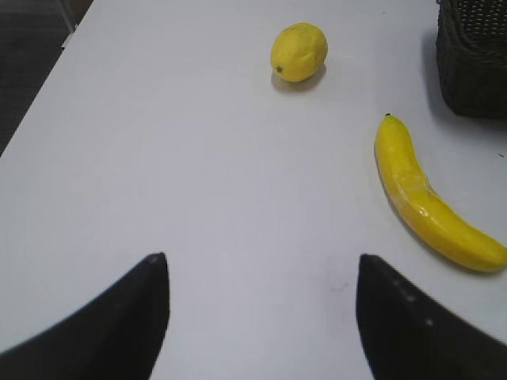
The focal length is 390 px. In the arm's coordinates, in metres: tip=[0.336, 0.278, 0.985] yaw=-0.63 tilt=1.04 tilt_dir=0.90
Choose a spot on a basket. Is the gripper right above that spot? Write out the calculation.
Basket: pixel (475, 55)
Where the gripper would land: below the image
Offset right in the image: about 0.226 m
Offset up in the image: about 0.300 m
Image right, in the arm's axes = (cos(yaw), sin(yaw)) = (cos(-0.63), sin(-0.63)) = (0.808, -0.589)
Image up, in the arm's axes = (-sin(yaw), cos(yaw)) = (0.589, 0.808)
Move = offset right * image right + offset up * image up = 0.226 * (0.808, -0.589) + 0.300 * (0.589, 0.808) = (0.359, 0.109) m
Target = tip + move = (0.336, 0.278) + (0.359, 0.109) = (0.695, 0.387) m
Length of the move = sqrt(0.359^2 + 0.109^2) = 0.375 m
Lined up (within 0.02 m)? 0.375 >= 0.02, so no
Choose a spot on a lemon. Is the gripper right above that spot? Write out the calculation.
Lemon: pixel (299, 51)
Where the gripper would land: below the image
Offset right in the image: about 0.053 m
Offset up in the image: about 0.346 m
Image right, in the arm's axes = (cos(yaw), sin(yaw)) = (cos(-0.63), sin(-0.63)) = (0.808, -0.589)
Image up, in the arm's axes = (-sin(yaw), cos(yaw)) = (0.589, 0.808)
Move = offset right * image right + offset up * image up = 0.053 * (0.808, -0.589) + 0.346 * (0.589, 0.808) = (0.247, 0.248) m
Target = tip + move = (0.336, 0.278) + (0.247, 0.248) = (0.583, 0.526) m
Length of the move = sqrt(0.247^2 + 0.248^2) = 0.350 m
Lined up (within 0.02 m)? 0.350 >= 0.02, so no
